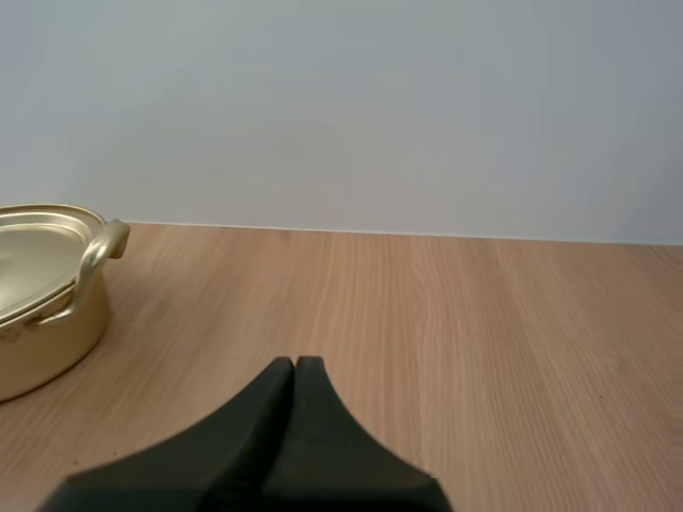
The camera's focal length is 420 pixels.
Q1. The spot at pixel (609, 361) or the spot at pixel (376, 80): which one is nearer the camera?
A1. The spot at pixel (609, 361)

Q2. what is distance of the spot at pixel (546, 290) to the camera
A2. About 35.4 cm

Q3. Estimate the camera's range to the spot at pixel (164, 218).
A3. About 44.9 cm

Q4. Say which is nearer to the lens: the spot at pixel (78, 216) or the spot at pixel (398, 179).
A4. The spot at pixel (78, 216)

Q5. Using depth, how far is the spot at pixel (164, 218) from the spot at pixel (78, 216)?
A5. About 12.8 cm

Q6. Camera distance of the spot at pixel (191, 325)?
A6. About 32.0 cm

Q7. Not the pixel distance, the real one: how far is the spot at pixel (546, 290) from the spot at pixel (376, 80)?
A7. About 23.2 cm

